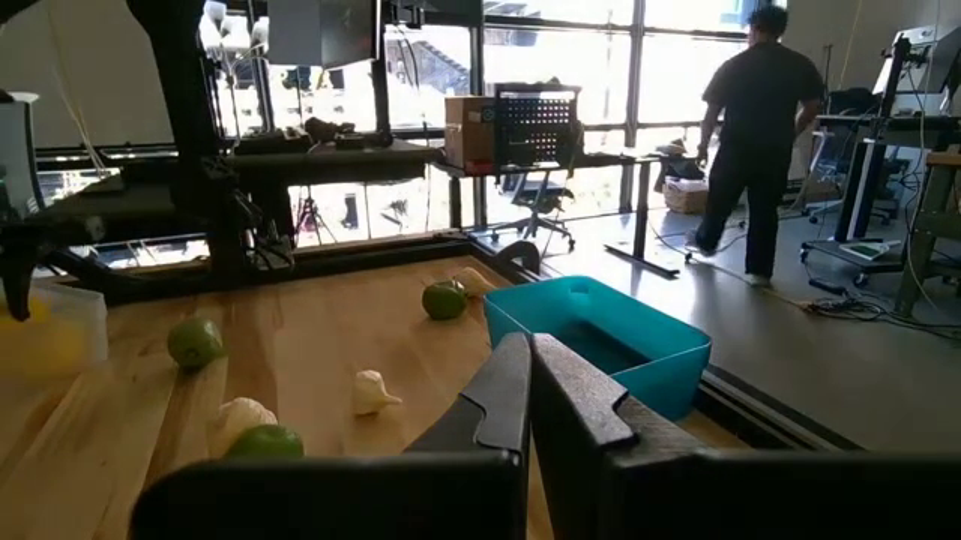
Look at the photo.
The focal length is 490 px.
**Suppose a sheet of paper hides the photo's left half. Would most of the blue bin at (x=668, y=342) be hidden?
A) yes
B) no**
B)

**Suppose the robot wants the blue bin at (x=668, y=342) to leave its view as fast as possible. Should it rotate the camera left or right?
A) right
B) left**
B)

